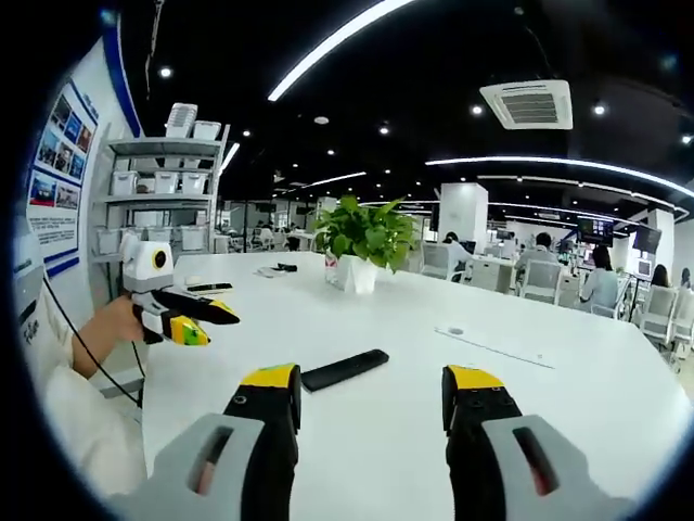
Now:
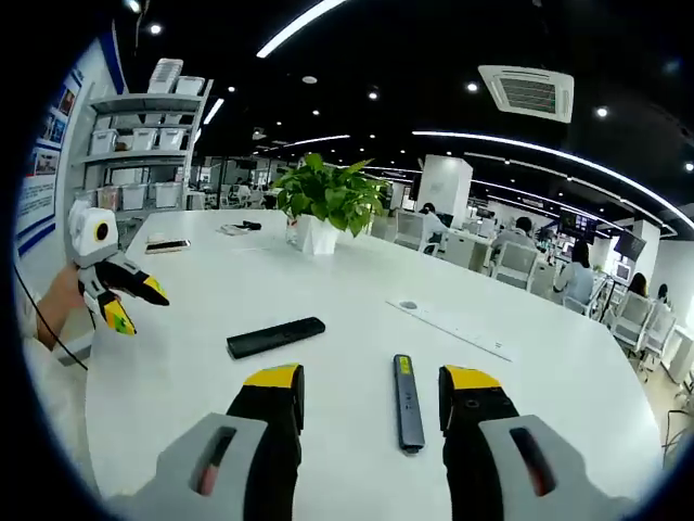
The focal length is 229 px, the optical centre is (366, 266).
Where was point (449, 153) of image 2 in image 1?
[463, 179]
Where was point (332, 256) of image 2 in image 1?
[373, 293]
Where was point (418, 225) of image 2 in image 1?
[443, 255]
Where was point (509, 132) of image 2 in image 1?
[517, 149]
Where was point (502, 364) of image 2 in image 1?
[546, 371]
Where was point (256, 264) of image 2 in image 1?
[303, 304]
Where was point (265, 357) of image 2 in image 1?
[338, 388]
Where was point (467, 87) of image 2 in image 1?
[472, 111]
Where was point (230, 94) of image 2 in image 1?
[246, 139]
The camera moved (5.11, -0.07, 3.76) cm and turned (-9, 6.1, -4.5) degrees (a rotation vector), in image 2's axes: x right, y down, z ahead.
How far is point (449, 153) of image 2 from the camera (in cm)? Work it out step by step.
Match in image 1: (463, 179)
Lens distortion: too large to triangulate
Depth by eye ≈ 516.2 cm
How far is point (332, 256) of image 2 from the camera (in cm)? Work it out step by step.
Match in image 1: (373, 293)
Lens distortion: small
Corrected for the turn = (373, 293) rotated by (9, -6.1, 4.5) degrees = (348, 256)
Shift in x = 348 − 332 = 16 px
Pixels from centre = 348 − 366 = -18 px
Depth = (focal length × move right − pixels from centre × move ahead) ÷ shift = (229 × 5.11 − (-18) × 3.76) ÷ 16 = (1170.19 − (-67.68)) ÷ 16 = 1237.87 ÷ 16 = 77.4 cm
